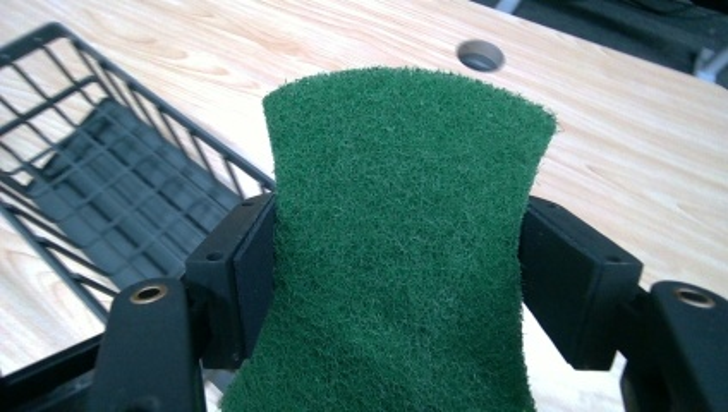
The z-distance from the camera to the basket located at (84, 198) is 0.259 m.
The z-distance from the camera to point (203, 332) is 0.067 m.
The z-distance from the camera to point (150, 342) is 0.053 m.
